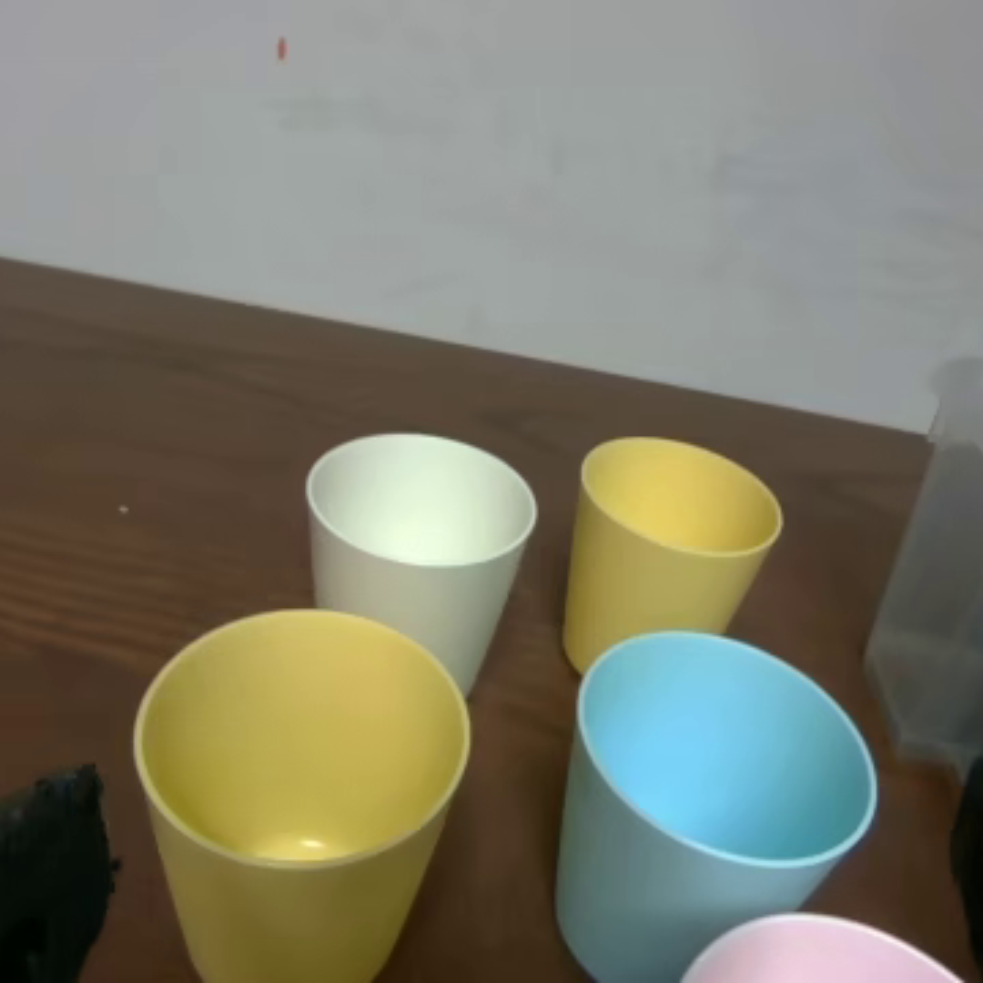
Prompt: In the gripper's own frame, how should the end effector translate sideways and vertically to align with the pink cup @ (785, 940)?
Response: The in-plane displacement from the gripper axis to the pink cup @ (785, 940) amounts to 6.3 centimeters to the right and 10.7 centimeters down.

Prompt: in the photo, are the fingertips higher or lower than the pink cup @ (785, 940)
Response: In the photo, the fingertips appear higher than the pink cup @ (785, 940).

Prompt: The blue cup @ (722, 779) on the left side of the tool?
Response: no

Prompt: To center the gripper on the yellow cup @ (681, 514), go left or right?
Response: From what I can see, right.

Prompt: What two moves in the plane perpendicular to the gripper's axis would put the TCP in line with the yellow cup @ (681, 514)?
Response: Move 6.8 centimeters to the right and 9.3 centimeters down.

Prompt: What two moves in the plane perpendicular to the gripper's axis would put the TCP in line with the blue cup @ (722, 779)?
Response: To center the blue cup @ (722, 779) on the tool axis, the gripper moves 6.4 centimeters to the right and 12.6 centimeters down.

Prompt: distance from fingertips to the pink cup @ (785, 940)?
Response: That's about 14.0 centimeters.

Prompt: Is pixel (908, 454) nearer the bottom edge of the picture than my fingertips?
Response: No.

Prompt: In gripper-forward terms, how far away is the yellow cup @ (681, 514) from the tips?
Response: 24.7 centimeters more.

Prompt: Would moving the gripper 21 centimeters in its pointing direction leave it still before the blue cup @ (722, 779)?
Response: no

